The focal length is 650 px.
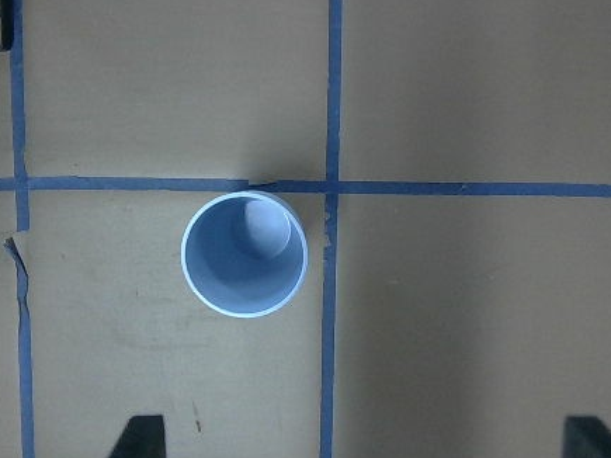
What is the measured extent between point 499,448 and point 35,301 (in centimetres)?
38.7

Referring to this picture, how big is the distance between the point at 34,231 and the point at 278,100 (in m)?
0.217

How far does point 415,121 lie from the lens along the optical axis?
49.3 cm

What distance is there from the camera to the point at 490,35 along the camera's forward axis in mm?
482

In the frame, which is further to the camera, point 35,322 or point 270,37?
point 35,322

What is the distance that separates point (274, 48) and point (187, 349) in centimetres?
24.5

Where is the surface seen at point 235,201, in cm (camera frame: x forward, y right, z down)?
(50.2, -5.4, -2.1)

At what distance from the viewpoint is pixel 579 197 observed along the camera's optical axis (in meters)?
0.499

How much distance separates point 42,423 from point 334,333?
24.7cm

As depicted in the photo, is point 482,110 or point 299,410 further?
point 299,410

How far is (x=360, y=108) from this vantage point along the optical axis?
1.617 feet

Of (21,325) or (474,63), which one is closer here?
(474,63)

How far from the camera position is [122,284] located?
1.696 ft

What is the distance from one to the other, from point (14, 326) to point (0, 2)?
0.822 feet

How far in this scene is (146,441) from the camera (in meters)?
0.135

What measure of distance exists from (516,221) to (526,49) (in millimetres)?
130

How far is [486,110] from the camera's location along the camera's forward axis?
491 millimetres

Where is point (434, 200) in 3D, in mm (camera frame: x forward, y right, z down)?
(502, 100, -22)

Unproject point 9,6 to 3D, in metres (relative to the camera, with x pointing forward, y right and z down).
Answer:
(0.483, -0.223, -0.168)

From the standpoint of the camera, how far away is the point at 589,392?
522 mm

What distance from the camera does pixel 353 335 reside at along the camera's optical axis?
1.704 ft
